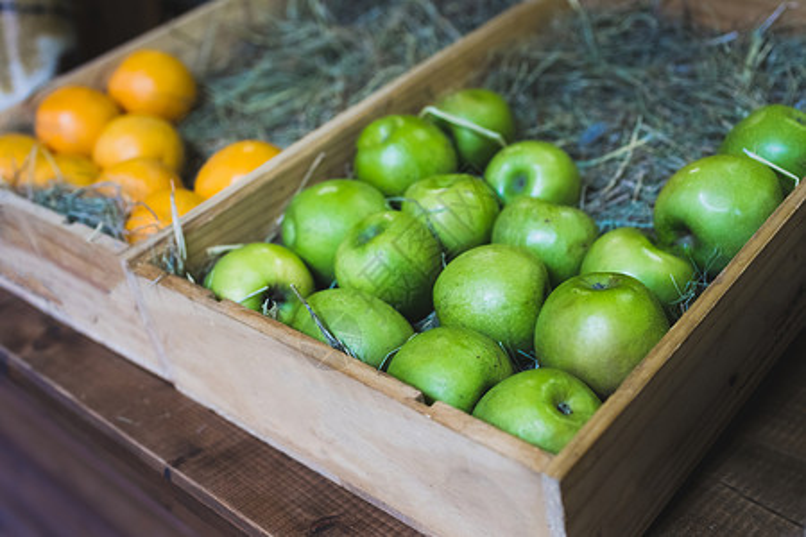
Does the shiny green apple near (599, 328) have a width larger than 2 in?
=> yes
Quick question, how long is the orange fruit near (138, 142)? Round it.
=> 3 in
